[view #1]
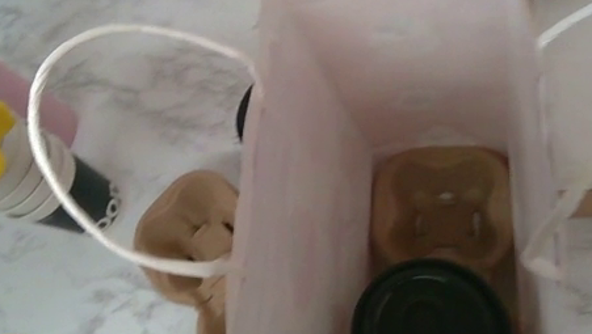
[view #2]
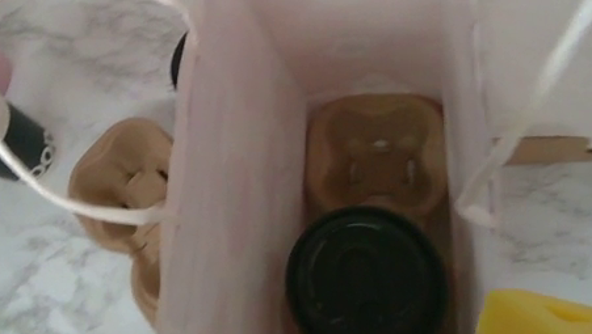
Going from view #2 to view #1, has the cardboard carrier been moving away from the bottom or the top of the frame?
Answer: the top
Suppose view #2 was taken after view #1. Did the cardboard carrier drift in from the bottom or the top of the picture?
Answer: the bottom
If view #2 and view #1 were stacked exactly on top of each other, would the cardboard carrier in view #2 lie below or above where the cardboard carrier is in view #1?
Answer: above
